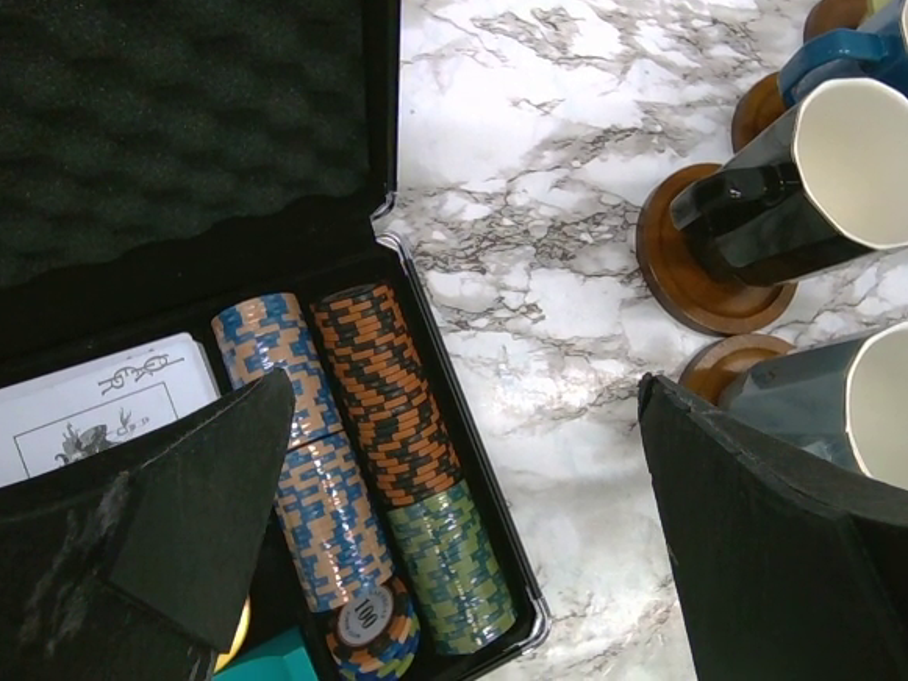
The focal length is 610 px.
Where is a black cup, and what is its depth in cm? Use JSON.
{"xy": [841, 181], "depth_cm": 27.5}
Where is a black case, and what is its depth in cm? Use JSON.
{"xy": [193, 86], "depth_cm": 20.5}
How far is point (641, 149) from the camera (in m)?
0.388
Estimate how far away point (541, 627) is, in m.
0.277
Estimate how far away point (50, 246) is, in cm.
23.9
